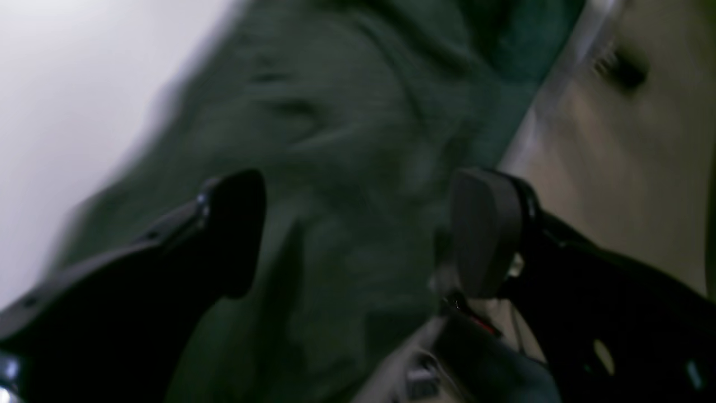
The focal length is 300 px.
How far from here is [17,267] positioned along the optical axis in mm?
162

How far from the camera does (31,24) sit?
0.163m

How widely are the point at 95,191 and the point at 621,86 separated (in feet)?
0.948

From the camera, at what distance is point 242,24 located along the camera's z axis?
16.4 centimetres

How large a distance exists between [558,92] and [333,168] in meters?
0.127

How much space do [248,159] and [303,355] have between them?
0.362 feet

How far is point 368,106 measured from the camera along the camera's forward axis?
6.47 inches

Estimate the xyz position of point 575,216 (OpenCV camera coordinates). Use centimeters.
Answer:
(11.2, 0.6, 15.9)

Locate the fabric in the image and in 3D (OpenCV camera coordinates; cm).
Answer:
(336, 111), at (-1.4, -5.0, 16.5)

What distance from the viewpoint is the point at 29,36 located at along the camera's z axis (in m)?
0.163

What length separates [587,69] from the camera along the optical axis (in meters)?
0.160

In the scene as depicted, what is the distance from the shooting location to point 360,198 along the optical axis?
0.165m

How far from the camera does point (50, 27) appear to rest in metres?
0.163

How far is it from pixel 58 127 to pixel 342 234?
16.6cm

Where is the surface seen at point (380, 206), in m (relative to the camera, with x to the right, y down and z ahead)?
(0.009, 0.001, 0.165)
